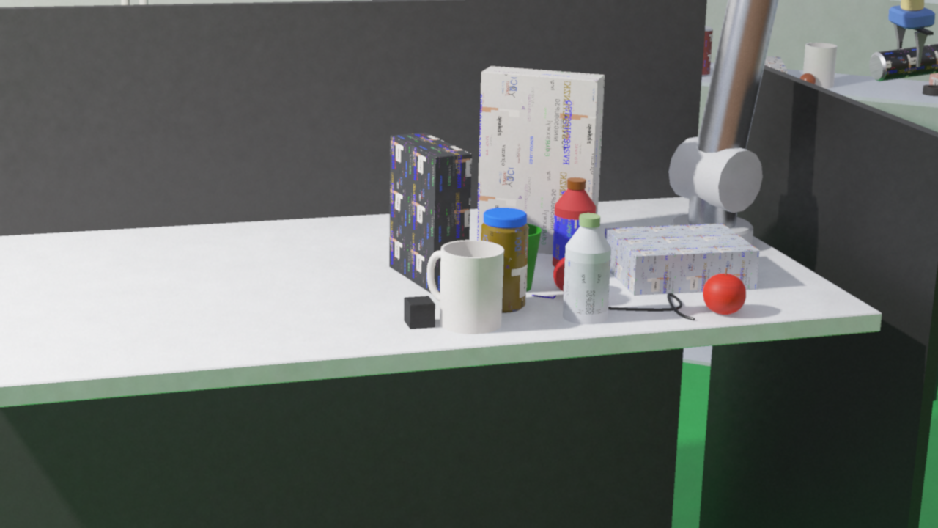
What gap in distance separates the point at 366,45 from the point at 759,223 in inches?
30.60

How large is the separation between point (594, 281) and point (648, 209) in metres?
0.660

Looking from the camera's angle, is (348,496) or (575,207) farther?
(348,496)

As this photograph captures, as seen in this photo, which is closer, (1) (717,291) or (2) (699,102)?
(1) (717,291)

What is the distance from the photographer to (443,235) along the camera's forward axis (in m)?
2.450

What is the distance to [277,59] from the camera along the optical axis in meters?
2.760

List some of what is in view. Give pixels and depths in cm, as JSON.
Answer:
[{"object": "bottle", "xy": [587, 273], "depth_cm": 233.7}]

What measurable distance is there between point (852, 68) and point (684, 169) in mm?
3102

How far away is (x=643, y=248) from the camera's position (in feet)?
8.231

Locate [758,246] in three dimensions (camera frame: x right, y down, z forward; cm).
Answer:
(48.4, -2.9, 276.1)

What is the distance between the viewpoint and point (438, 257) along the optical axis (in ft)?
7.734

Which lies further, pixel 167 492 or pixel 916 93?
pixel 916 93

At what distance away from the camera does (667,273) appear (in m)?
2.494

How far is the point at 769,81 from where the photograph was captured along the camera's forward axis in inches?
114.22

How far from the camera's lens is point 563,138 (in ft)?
8.617

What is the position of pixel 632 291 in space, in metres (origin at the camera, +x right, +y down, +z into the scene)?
(0.247, 0.041, 2.495)

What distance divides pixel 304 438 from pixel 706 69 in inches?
67.73

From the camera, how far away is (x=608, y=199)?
3018mm
